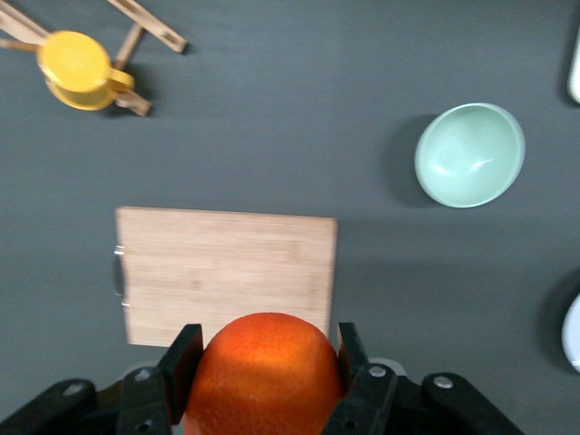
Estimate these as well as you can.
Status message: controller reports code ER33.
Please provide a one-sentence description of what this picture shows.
A robotic gripper holds an orange above a grey surface on which there are a wooden board, a pale green bowl, and a yellow mug on a wooden rack, with white objects partly visible at the right edge.
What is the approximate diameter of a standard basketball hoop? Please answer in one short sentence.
A standard basketball hoop is approximately 46 centimetres (18 inches) in diameter.
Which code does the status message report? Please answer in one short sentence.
The status message reports the code ER33.
Now find how far the orange at x=264, y=372 is from the point at x=149, y=338.
~21.0in
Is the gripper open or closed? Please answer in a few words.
Partly open, around an object.
How far off is the orange at x=264, y=372 from whoever took this picture?
It's 5.0in away.
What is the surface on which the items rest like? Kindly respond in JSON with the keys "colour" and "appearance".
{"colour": "grey", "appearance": "flat and plain"}
